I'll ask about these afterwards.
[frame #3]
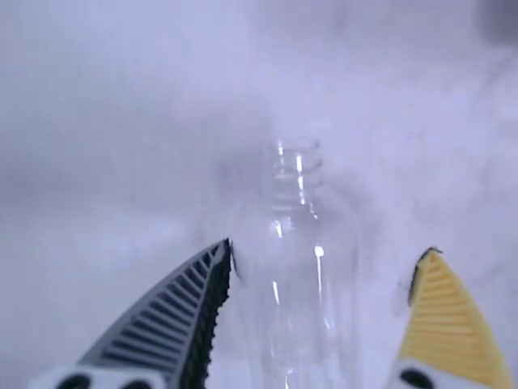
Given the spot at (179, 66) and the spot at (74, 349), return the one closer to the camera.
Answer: spot at (179, 66)
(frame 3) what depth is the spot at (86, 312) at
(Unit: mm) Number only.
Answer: 153
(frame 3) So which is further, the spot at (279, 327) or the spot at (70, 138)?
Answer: spot at (279, 327)
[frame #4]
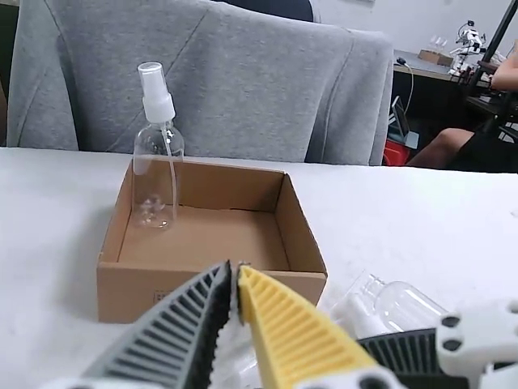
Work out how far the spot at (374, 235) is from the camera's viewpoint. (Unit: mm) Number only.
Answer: 394
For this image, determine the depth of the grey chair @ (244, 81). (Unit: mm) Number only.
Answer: 438
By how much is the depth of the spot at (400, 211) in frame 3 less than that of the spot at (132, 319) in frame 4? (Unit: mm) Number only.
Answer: 112
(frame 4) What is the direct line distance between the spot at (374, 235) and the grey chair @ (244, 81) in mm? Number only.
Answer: 233
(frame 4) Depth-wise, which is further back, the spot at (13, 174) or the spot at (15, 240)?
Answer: spot at (13, 174)
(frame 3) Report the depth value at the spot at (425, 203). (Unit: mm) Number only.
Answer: 137
